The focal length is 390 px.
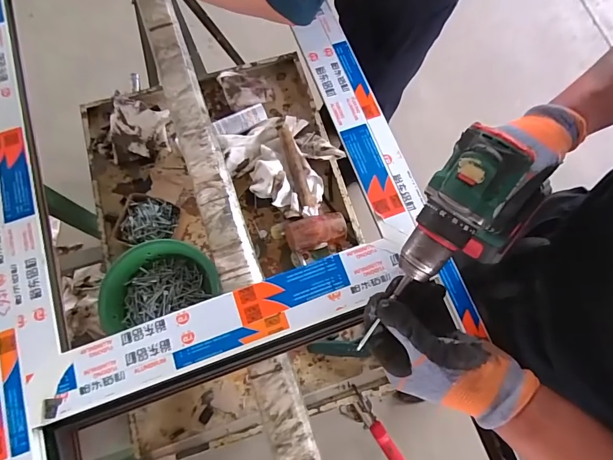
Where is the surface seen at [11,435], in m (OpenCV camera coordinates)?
(-0.366, 0.255, 0.490)

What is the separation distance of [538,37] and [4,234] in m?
2.158

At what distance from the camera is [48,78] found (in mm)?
1676

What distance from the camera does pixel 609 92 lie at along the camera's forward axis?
34.6 cm

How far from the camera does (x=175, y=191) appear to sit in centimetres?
90.2

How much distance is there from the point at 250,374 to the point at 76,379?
0.730 feet

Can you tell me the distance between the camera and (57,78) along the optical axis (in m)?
1.701

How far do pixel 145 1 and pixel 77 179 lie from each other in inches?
47.88

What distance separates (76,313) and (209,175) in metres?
1.058

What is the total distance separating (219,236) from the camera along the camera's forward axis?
0.627 m

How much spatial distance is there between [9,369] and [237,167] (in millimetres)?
551

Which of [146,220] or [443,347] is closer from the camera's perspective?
[443,347]

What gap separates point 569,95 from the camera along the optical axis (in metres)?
0.363

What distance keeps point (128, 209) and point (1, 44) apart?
0.351 m

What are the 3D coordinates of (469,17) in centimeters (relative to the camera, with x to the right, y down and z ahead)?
(73.3, -95.2, 172.5)

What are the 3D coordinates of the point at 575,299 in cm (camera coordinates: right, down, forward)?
(23.4, 6.1, 33.2)

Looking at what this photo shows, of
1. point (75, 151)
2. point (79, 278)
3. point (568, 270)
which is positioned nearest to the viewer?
point (568, 270)

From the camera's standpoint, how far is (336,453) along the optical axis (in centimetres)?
123.6

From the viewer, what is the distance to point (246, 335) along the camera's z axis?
51.8 centimetres

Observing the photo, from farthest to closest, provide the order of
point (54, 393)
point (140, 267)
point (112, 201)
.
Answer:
point (112, 201)
point (140, 267)
point (54, 393)

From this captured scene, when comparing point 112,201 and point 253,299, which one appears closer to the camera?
point 253,299

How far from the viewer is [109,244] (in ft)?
2.836
